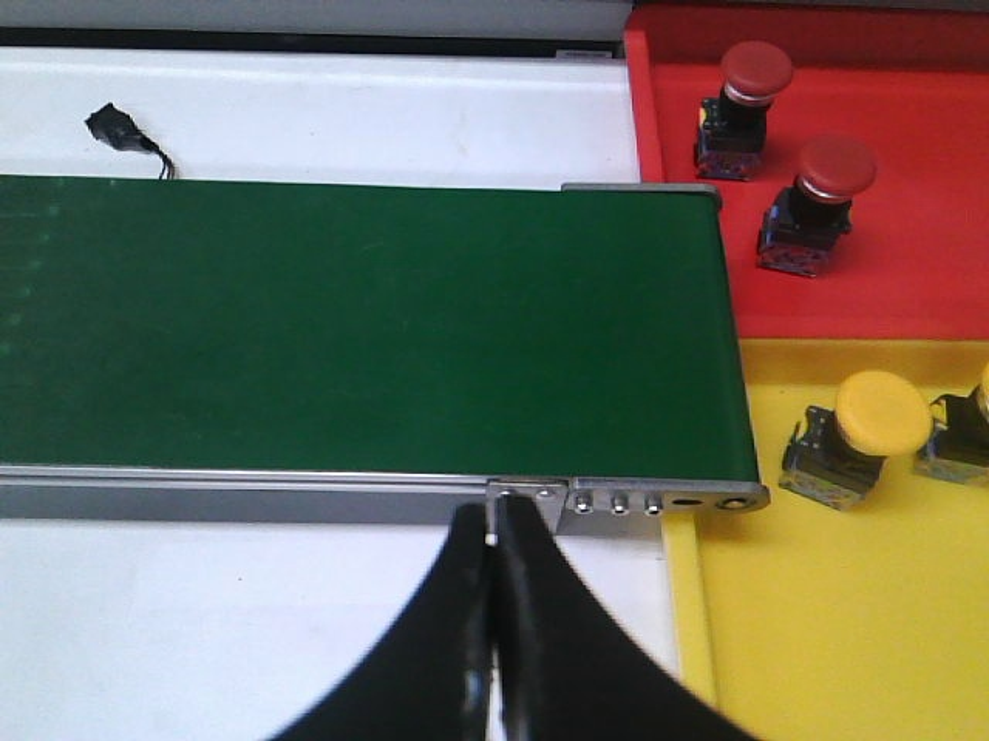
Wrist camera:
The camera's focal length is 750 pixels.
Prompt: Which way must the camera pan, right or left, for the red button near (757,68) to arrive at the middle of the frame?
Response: Right

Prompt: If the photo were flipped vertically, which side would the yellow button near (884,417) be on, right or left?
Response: Right

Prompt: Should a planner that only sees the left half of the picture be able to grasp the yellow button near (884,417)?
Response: No

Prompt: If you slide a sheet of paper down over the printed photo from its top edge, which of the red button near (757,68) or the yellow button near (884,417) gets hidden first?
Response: The red button

